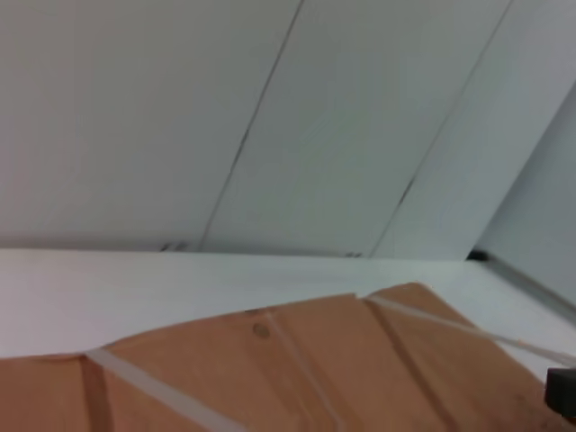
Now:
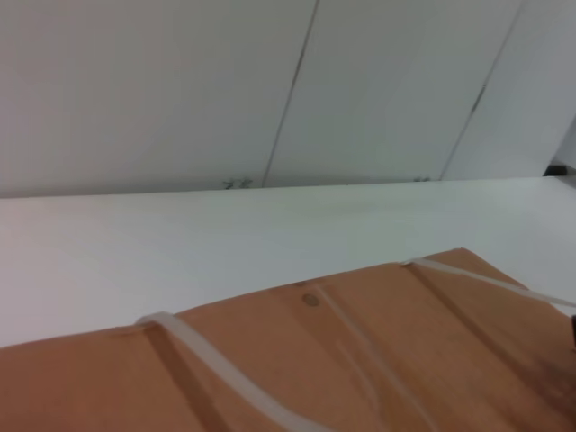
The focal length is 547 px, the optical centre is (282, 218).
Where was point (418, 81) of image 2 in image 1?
[355, 164]
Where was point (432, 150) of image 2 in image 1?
[365, 228]
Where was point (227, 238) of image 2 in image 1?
[156, 305]
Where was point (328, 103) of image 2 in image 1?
[270, 177]
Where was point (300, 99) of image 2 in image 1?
[242, 171]
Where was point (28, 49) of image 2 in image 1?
out of view
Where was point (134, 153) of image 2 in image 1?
[69, 211]
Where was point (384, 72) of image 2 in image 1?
[325, 153]
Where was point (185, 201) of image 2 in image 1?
[117, 263]
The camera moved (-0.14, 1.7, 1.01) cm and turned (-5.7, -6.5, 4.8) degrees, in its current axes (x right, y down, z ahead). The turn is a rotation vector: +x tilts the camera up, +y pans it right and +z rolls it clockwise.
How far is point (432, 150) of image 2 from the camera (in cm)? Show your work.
Same point in image 1: (365, 228)
Lens distortion: small
Corrected for the turn = (365, 228) rotated by (5.7, 6.5, -4.8) degrees = (429, 163)
Parallax in y = 163 - 150 = 13 px
Pixels from centre = 163 - 218 = -55 px
Depth = (focal length × move down - pixels from centre × move ahead) / parallax = (547 × 1.7 - (-55) × 1.01) / 13 = (929.9 - (-55.55)) / 13 = 985.45 / 13 = 75.8 cm
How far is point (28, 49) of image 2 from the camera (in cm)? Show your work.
Same point in image 1: out of view, so can't triangulate
Depth by eye ≈ 43.4 cm
